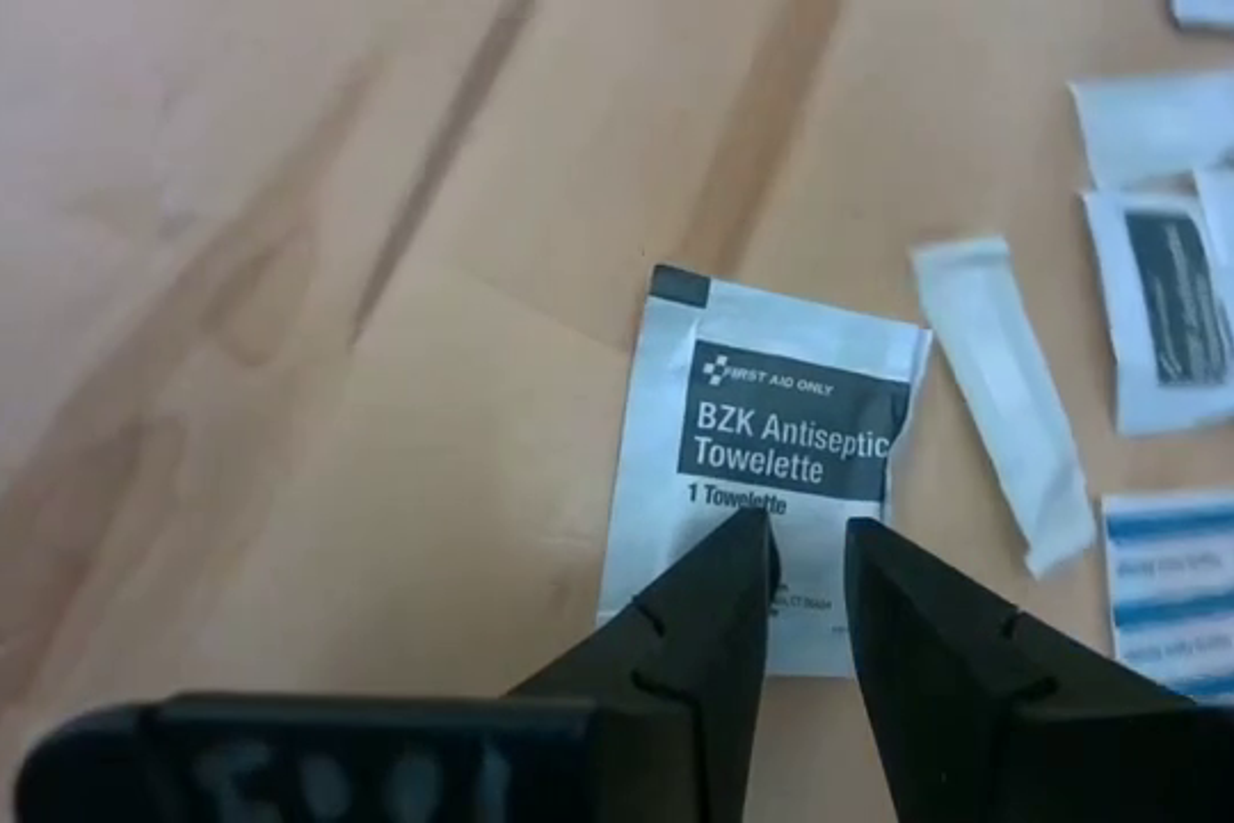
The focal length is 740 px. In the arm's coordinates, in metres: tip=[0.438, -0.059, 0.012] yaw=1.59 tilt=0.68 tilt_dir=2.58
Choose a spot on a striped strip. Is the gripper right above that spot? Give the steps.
Striped strip: pixel (1141, 613)
Spot straight below the gripper: (788, 546)
Offset right in the picture ≈ 0.075 m
Offset up in the picture ≈ -0.011 m
Picture right, in the arm's axes = (cos(yaw), sin(yaw)) = (cos(1.59), sin(1.59)) = (-0.019, 1.000)
Picture up, in the arm's axes = (-sin(yaw), cos(yaw)) = (-1.000, -0.019)
Move = offset right × picture right + offset up × picture up = 0.075 × (-0.019, 1.000) + (-0.011) × (-1.000, -0.019) = (0.010, 0.075) m
New position = tip + move = (0.438, -0.059) + (0.010, 0.075) = (0.448, 0.016) m
Distance to move = √(0.010² + 0.075²) = 0.076 m
Lined up (within 0.02 m)? 0.076 ≥ 0.02, so no
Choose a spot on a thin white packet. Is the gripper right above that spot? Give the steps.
Thin white packet: pixel (1171, 124)
Spot straight below the gripper: (788, 546)
Offset right in the picture ≈ 0.091 m
Offset up in the picture ≈ 0.090 m
Picture right, in the arm's axes = (cos(yaw), sin(yaw)) = (cos(1.59), sin(1.59)) = (-0.019, 1.000)
Picture up, in the arm's axes = (-sin(yaw), cos(yaw)) = (-1.000, -0.019)
Move = offset right × picture right + offset up × picture up = 0.091 × (-0.019, 1.000) + 0.090 × (-1.000, -0.019) = (-0.092, 0.089) m
New position = tip + move = (0.438, -0.059) + (-0.092, 0.089) = (0.346, 0.030) m
Distance to move = √((-0.092)² + 0.089²) = 0.128 m
Lined up (within 0.02 m)? 0.128 ≥ 0.02, so no
